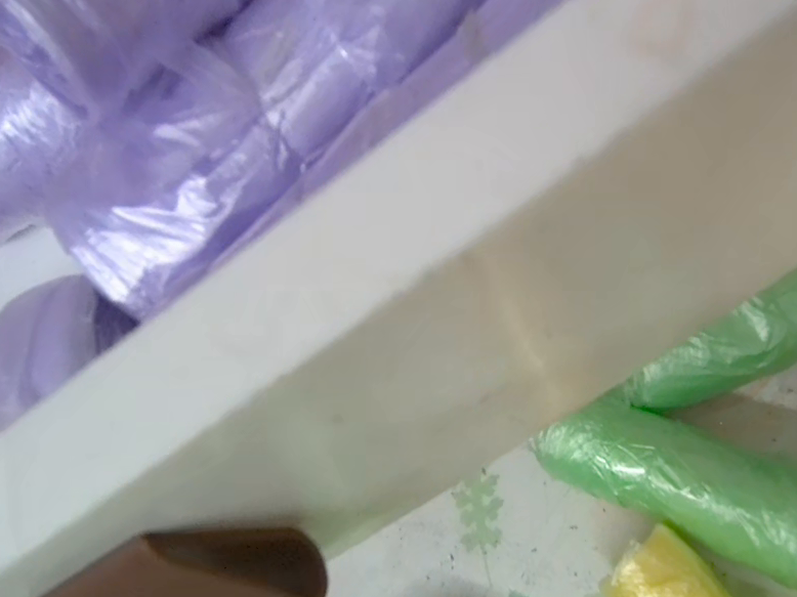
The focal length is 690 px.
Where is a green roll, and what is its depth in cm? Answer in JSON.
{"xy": [753, 506], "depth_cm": 21.2}
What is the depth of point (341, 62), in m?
0.119
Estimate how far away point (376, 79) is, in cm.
11.9
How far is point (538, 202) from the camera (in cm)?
6.0
